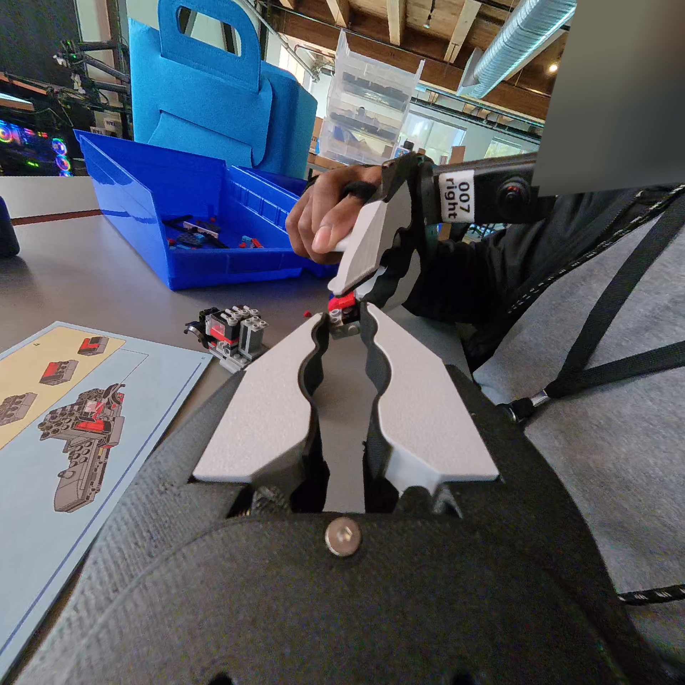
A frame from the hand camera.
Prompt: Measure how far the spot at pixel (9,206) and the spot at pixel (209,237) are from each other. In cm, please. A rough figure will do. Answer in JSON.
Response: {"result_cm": 24}

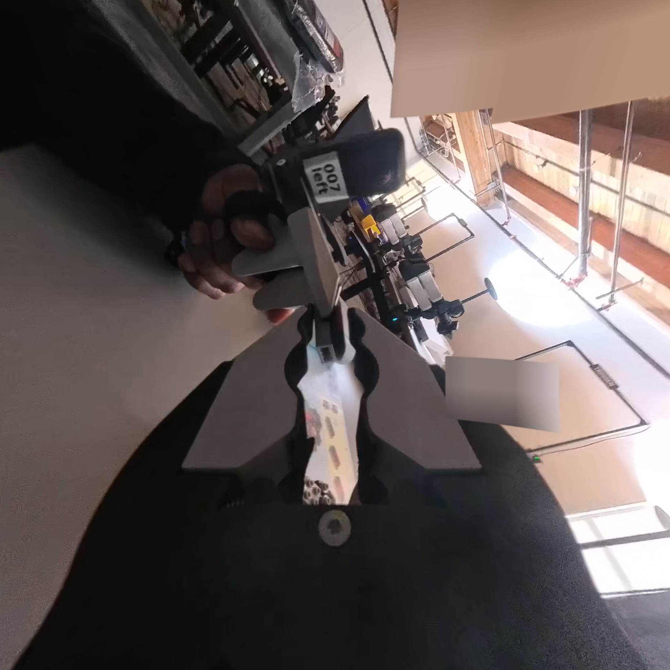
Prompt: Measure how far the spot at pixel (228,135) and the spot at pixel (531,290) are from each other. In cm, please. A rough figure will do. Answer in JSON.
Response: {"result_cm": 449}

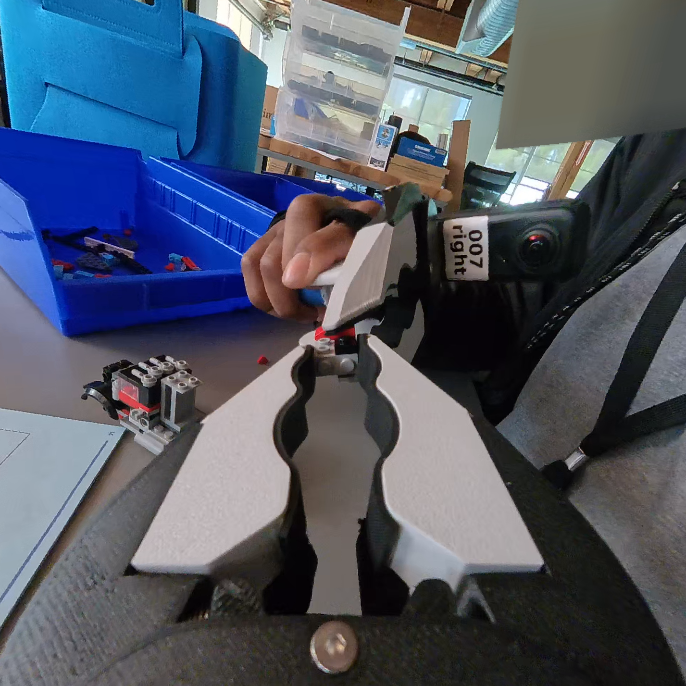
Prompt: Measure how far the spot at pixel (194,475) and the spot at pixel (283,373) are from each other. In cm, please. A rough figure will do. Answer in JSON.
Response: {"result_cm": 4}

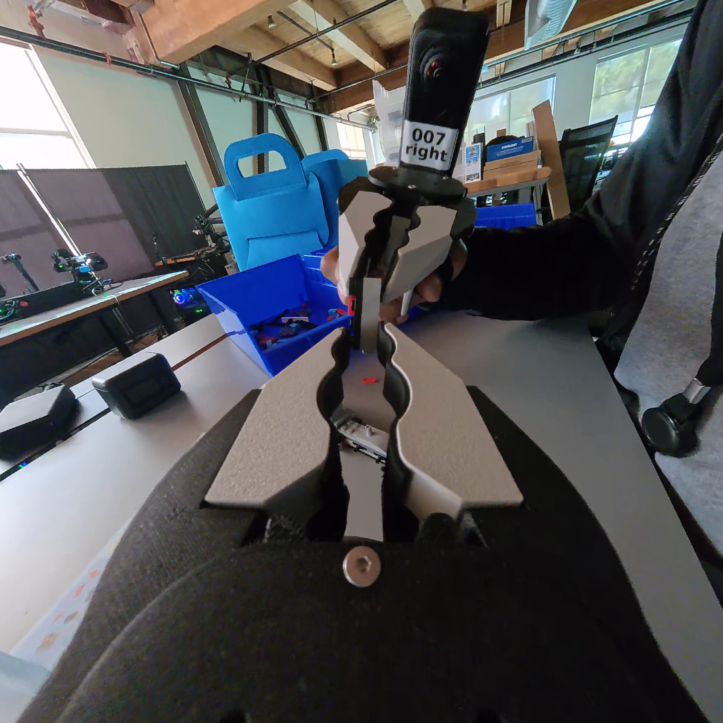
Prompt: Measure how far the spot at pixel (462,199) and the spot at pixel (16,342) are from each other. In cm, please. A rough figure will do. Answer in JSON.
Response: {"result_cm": 211}

